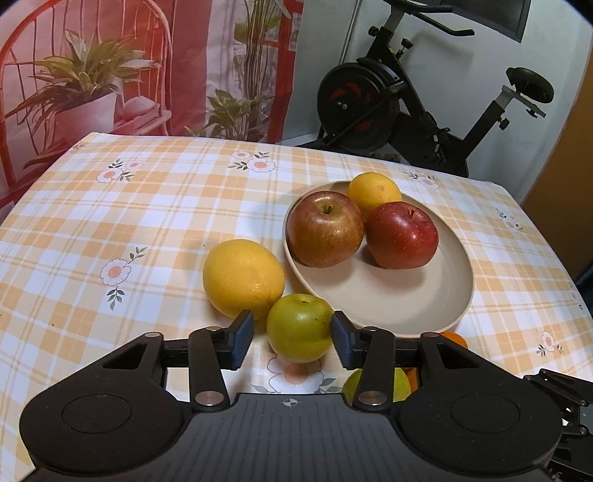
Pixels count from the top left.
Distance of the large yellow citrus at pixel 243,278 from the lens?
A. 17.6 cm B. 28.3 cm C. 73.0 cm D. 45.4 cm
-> A
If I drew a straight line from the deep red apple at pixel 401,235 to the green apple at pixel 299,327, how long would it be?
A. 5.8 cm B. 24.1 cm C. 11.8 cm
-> C
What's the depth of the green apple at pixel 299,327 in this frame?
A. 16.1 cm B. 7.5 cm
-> A
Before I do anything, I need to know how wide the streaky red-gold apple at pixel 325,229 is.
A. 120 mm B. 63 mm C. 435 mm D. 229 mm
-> B
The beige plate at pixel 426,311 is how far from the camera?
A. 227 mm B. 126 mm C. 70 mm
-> A
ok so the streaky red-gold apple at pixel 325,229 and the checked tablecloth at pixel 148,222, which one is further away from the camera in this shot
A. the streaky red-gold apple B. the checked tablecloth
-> B
